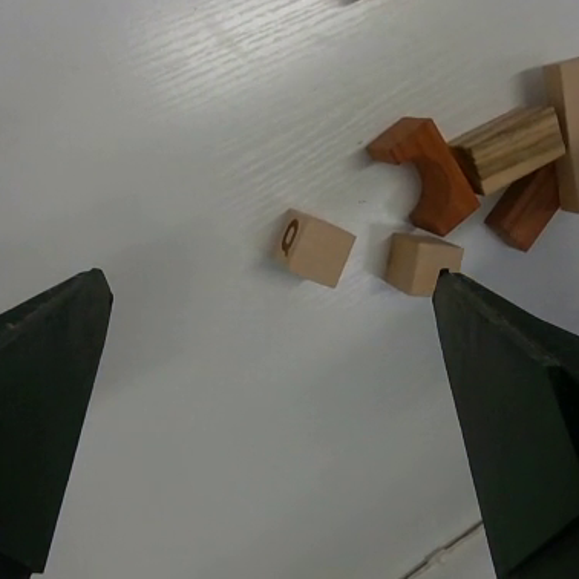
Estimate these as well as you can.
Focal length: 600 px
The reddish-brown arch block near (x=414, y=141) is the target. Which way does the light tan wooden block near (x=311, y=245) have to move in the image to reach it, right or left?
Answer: right
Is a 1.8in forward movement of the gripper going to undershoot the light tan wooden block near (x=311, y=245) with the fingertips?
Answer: Yep
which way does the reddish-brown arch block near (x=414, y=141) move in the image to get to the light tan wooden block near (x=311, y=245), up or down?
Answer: down
